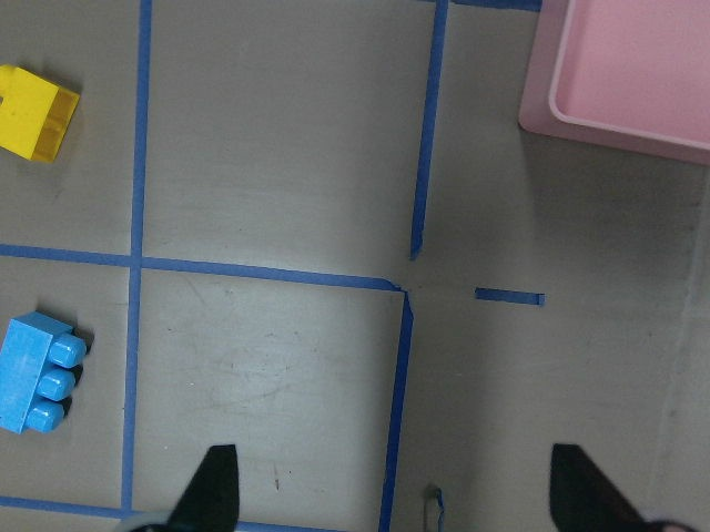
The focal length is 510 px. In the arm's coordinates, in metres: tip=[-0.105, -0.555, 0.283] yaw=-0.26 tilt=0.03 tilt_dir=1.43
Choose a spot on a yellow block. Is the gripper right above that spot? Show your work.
Yellow block: pixel (34, 112)
Going straight down, the gripper lands at: (376, 305)
Offset right in the picture: about -0.267 m
Offset up in the picture: about 0.166 m
Picture right, in the arm's axes = (cos(yaw), sin(yaw)) = (cos(-0.26), sin(-0.26)) = (0.966, -0.257)
Picture up, in the arm's axes = (-sin(yaw), cos(yaw)) = (0.257, 0.966)
Move = offset right * picture right + offset up * picture up = -0.267 * (0.966, -0.257) + 0.166 * (0.257, 0.966) = (-0.215, 0.229) m
Target = tip + move = (-0.105, -0.555) + (-0.215, 0.229) = (-0.320, -0.326) m
Distance to move = sqrt((-0.215)^2 + 0.229^2) = 0.314 m
Lined up (within 0.02 m)? 0.314 >= 0.02, so no
